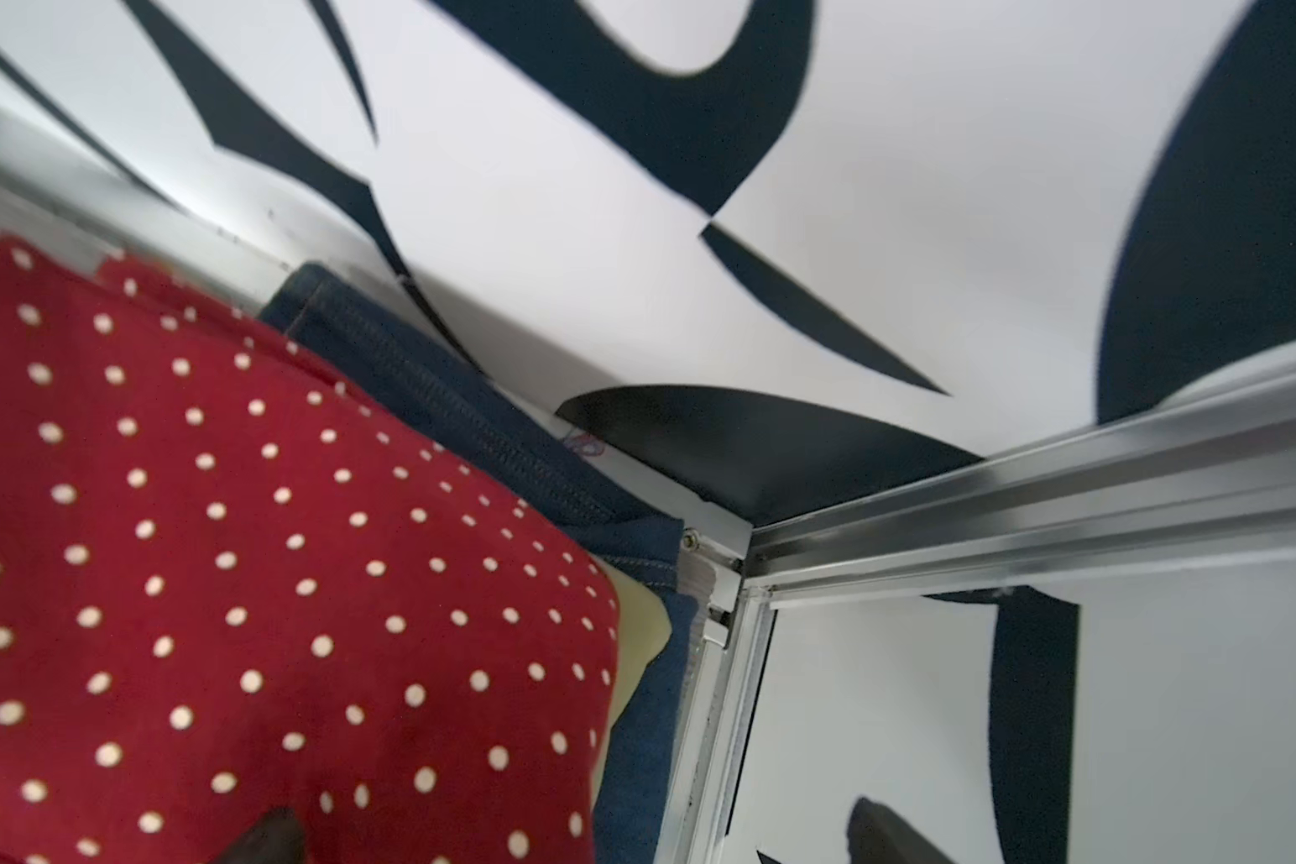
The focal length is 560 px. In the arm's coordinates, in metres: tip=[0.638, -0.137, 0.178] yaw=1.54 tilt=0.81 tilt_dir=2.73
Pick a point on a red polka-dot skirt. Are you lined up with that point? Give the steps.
Red polka-dot skirt: pixel (160, 611)
Going straight down, the gripper lands at: (512, 789)
Gap right in the picture ≈ -0.075 m
Gap up in the picture ≈ 0.037 m
Picture right, in the arm's axes = (cos(yaw), sin(yaw)) = (cos(1.54), sin(1.54)) = (0.031, 1.000)
Picture up, in the arm's axes = (-sin(yaw), cos(yaw)) = (-1.000, 0.031)
Move = gap right · picture right + gap up · picture up = -0.075 · (0.031, 1.000) + 0.037 · (-1.000, 0.031) = (-0.039, -0.074) m
Target = tip + move = (0.638, -0.137) + (-0.039, -0.074) = (0.599, -0.211) m
Length of the move = √((-0.039)² + (-0.074)²) = 0.084 m
Lined up (within 0.02 m)? 0.084 ≥ 0.02, so no
